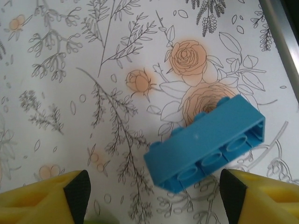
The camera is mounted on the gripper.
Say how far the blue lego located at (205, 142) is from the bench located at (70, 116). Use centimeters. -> Around 10.9cm.
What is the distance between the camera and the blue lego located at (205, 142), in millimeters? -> Around 91mm.
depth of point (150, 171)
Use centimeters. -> Around 9.8cm.
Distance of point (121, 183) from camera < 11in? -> Yes.
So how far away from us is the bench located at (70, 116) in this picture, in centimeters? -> Around 14.7cm.
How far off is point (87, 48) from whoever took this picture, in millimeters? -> Around 149mm.
